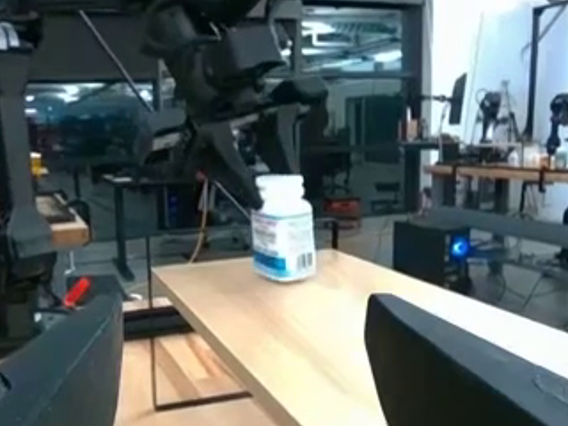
1. how far is the white bottle @ (284, 219) in front of gripper along the direction its pointing
[mm] Format: JSON
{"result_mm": 346}
2. Sideways move to line up with the white bottle @ (284, 219), please. [mm] Format: JSON Count left as positive.
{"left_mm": -54}
